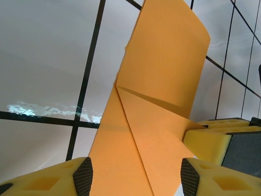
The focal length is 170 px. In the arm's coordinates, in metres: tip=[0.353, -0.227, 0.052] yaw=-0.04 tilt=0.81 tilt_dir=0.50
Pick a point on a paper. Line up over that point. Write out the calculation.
Paper: at (135, 180)
Going straight down, the gripper lands at: (97, 146)
Error right in the picture ~ 0.037 m
Error up in the picture ~ -0.040 m
Picture right, in the arm's axes = (cos(yaw), sin(yaw)) = (cos(-0.04), sin(-0.04)) = (0.999, -0.040)
Picture up, in the arm's axes = (-sin(yaw), cos(yaw)) = (0.040, 0.999)
Move = error right * picture right + error up * picture up = 0.037 * (0.999, -0.040) + (-0.040) * (0.040, 0.999) = (0.035, -0.041) m
Target = tip + move = (0.353, -0.227) + (0.035, -0.041) = (0.388, -0.268) m
Length of the move = sqrt(0.035**2 + (-0.041)**2) = 0.054 m
Already lined up (within 0.02 m)? 0.054 >= 0.02, so no
